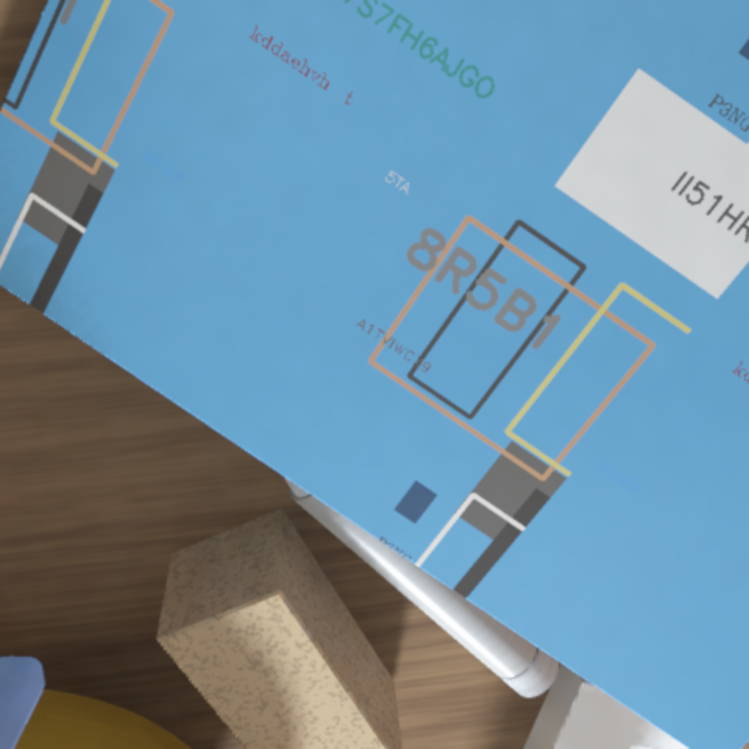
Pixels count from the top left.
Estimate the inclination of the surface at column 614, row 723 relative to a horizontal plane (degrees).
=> 0°
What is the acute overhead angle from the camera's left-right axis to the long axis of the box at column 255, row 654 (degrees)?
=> 66°
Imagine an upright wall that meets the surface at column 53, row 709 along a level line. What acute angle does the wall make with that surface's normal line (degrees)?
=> 61°
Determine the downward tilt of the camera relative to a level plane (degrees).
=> 61°
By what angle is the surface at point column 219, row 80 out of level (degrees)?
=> 19°
